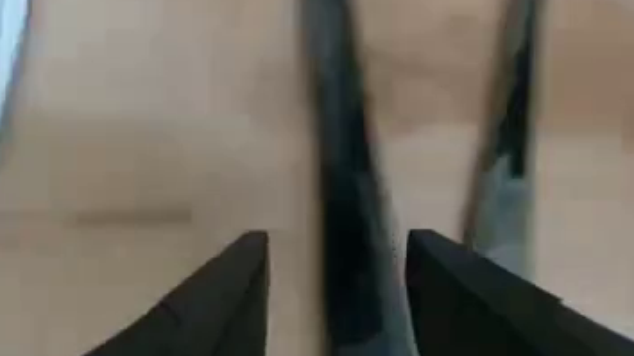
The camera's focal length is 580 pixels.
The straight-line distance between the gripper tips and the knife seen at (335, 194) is 20 millimetres.
